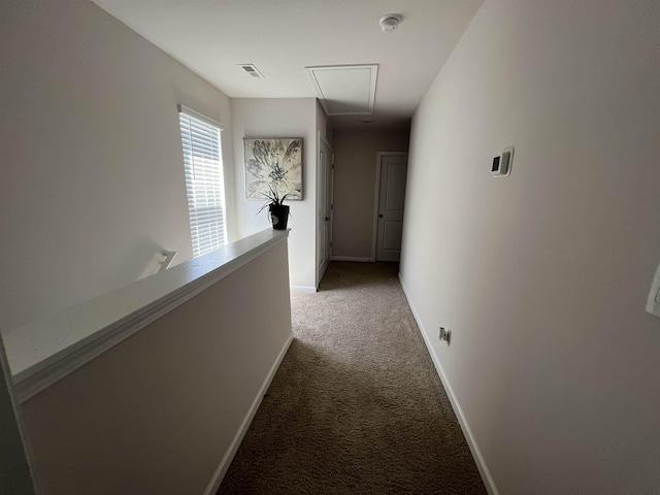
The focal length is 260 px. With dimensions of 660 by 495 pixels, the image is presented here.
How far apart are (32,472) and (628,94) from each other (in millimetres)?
1325

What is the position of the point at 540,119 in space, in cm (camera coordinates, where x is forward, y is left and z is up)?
(95, -76, 46)

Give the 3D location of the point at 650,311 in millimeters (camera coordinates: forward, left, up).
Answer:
(562, -683, -138)

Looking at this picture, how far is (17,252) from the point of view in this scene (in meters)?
1.24

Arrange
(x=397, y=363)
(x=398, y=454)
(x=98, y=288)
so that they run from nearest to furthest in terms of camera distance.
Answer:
(x=398, y=454)
(x=98, y=288)
(x=397, y=363)

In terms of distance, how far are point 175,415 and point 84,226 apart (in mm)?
1306

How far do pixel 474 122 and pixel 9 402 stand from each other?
1.96m

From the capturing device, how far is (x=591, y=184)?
0.72 m

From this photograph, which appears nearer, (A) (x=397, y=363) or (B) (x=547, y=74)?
(B) (x=547, y=74)

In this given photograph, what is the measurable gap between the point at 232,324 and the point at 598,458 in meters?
1.35

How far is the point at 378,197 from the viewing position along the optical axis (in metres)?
4.82

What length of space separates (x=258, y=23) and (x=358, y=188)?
3.34 metres

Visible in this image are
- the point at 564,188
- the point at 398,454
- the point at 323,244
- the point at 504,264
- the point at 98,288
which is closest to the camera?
the point at 564,188

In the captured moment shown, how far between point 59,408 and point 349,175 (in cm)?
470

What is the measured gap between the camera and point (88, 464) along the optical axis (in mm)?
606

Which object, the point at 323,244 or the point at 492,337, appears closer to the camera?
the point at 492,337

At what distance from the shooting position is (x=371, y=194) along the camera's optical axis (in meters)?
4.87

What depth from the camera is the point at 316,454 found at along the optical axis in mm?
1371

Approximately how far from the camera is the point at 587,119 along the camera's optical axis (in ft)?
2.44

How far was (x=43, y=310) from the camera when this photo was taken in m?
1.36

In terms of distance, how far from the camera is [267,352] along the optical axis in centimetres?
183

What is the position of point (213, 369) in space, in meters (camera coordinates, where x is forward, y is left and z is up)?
(1.15, 0.51, -0.54)

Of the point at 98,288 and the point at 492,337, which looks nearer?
the point at 492,337
